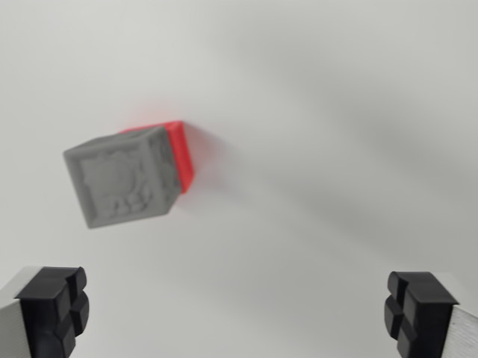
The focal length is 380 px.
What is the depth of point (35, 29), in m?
0.318
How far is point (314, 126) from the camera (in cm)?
33.9
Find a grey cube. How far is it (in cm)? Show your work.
Location: (123, 173)
Edges: (74, 188), (175, 167)
Span in pixels = √((175 - 74)² + (188 - 167)²) = 103 px
Actual span ≈ 7.1 cm
Depth = focal length · actual span / span in pixels = 380 · 7.1 / 103 = 26.2 cm
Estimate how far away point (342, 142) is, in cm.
34.3
